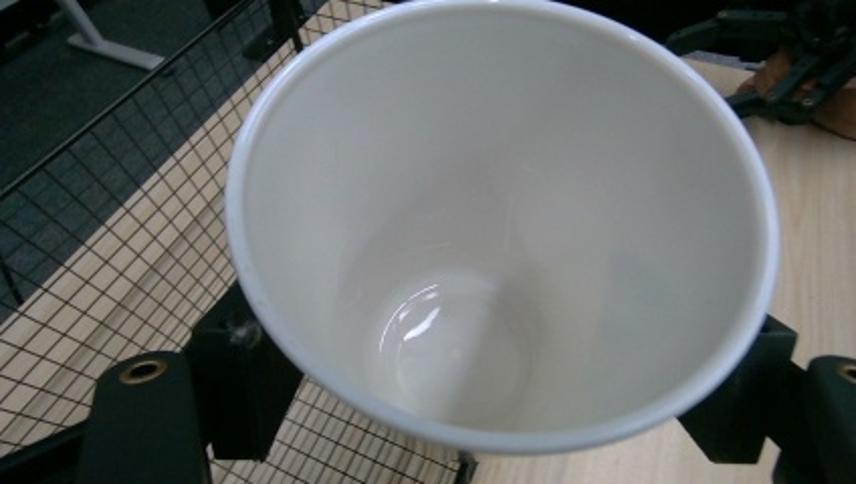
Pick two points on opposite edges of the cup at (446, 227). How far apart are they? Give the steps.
True span: about 6.2 cm
Opposite edges: (227, 227), (778, 227)
Apparent span = 778 - 227 = 551 px
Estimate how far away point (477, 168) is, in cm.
9.2
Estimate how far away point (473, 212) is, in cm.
11.0
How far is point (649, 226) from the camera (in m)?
0.070
